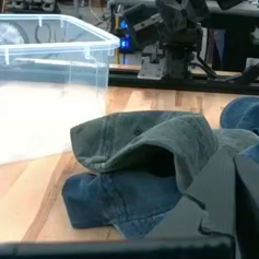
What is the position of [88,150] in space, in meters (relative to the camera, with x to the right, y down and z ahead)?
(-0.041, 0.022, 0.395)

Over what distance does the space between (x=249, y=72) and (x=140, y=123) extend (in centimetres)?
42.9

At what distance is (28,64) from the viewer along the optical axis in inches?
17.52

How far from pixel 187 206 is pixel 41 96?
0.422 m

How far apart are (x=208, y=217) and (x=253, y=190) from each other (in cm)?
1.8

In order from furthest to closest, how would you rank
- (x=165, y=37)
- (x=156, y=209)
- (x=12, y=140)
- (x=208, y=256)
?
(x=165, y=37), (x=12, y=140), (x=156, y=209), (x=208, y=256)

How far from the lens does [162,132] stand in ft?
1.047

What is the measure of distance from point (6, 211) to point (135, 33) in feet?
1.417

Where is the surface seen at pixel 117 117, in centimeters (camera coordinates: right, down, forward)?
(-1.2, -1.5, 43.2)

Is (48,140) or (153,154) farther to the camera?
(48,140)

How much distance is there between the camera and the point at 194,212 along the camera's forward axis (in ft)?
0.224

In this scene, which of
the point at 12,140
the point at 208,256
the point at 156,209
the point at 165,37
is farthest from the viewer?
the point at 165,37

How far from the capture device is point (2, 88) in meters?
0.448

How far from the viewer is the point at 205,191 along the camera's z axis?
7.7 centimetres

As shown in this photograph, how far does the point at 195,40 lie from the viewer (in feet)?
2.358

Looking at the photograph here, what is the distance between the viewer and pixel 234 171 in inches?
3.44

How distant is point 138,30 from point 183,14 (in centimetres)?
10.0

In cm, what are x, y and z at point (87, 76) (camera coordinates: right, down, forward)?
(-5.3, -6.9, 48.2)

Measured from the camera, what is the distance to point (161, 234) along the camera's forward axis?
63mm

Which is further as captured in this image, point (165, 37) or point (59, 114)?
point (165, 37)

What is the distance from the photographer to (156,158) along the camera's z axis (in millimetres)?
347

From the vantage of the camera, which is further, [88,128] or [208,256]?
[88,128]

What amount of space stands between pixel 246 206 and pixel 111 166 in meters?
0.263
